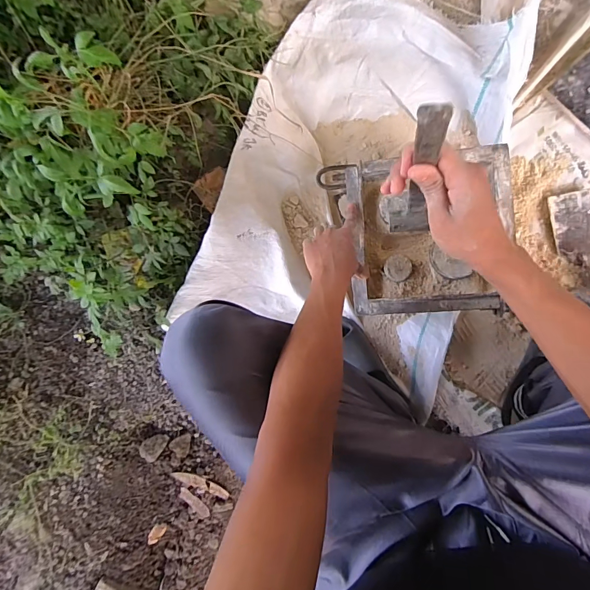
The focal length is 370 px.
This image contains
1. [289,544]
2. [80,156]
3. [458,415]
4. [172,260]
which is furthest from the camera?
[172,260]

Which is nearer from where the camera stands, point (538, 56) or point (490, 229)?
point (490, 229)

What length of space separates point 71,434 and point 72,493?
0.402 ft

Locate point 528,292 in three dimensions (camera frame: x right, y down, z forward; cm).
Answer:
(20.1, -0.3, 29.9)

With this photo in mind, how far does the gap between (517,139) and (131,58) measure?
698mm

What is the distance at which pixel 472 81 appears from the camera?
24.45 inches

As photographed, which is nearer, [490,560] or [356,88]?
[490,560]

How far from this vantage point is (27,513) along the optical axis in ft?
2.617

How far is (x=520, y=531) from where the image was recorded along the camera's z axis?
0.359 metres

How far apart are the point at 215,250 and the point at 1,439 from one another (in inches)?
23.09

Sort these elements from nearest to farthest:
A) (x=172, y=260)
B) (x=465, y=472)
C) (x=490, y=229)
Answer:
(x=490, y=229)
(x=465, y=472)
(x=172, y=260)

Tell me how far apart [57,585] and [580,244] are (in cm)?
118.6

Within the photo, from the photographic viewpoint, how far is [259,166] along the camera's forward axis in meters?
0.686

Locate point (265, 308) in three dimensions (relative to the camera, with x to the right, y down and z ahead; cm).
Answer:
(-5.2, 2.5, 73.3)

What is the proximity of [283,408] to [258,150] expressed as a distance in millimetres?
531

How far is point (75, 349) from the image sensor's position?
2.643ft

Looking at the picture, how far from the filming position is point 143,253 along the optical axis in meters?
0.700

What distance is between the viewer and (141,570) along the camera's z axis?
792 millimetres

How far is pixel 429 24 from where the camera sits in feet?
2.092

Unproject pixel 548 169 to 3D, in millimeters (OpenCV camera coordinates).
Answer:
(454, -225, 618)

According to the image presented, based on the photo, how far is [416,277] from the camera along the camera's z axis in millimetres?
583

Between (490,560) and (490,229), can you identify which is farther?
(490,560)

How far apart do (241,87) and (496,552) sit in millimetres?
777
